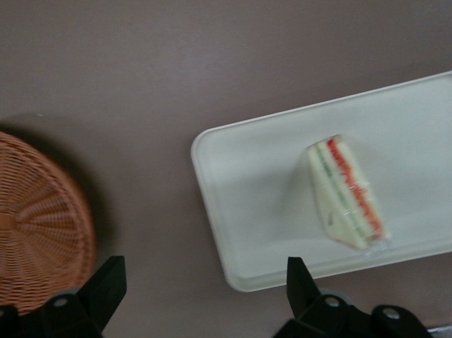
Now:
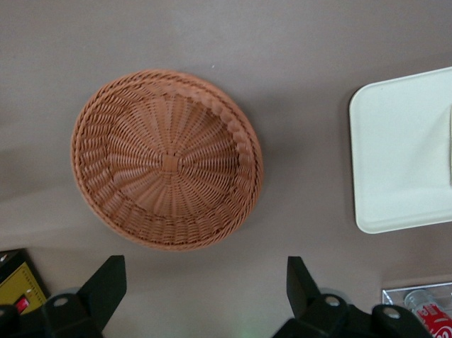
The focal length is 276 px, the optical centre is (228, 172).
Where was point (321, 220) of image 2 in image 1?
[191, 277]
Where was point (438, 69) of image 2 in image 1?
[283, 111]
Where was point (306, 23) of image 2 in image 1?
[130, 66]
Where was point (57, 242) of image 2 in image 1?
out of view
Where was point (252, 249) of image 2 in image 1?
[122, 311]
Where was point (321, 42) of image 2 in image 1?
[150, 86]
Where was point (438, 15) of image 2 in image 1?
[269, 56]
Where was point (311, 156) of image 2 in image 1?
[165, 207]
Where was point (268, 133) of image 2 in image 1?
[112, 184]
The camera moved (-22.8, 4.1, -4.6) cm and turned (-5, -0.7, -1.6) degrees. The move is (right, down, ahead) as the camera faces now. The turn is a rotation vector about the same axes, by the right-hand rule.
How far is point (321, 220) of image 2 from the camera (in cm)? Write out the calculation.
In image 1: (191, 277)
Lens distortion: small
With the camera's turn undone = (191, 277) rotated by (5, 0.7, 1.6) degrees = (193, 249)
Disparity in x = 193 − 321 = -128 px
Pixels from centre = 193 − 228 = -35 px
Depth = (focal length × move right − pixels from centre × move ahead) / disparity = (276 × (-22.8) − (-35) × (-4.6)) / (-128) = (-6292.8 − 161) / (-128) = -6453.8 / (-128) = 50.4 cm
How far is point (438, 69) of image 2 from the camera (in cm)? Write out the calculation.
In image 1: (283, 111)
Lens distortion: small
With the camera's turn undone = (283, 111) rotated by (5, 0.7, 1.6) degrees = (290, 87)
Disparity in x = 290 − 438 = -148 px
Pixels from centre = 290 − 228 = 62 px
Depth = (focal length × move right − pixels from centre × move ahead) / disparity = (276 × (-22.8) − 62 × (-4.6)) / (-148) = (-6292.8 − (-285.2)) / (-148) = -6007.6 / (-148) = 40.6 cm
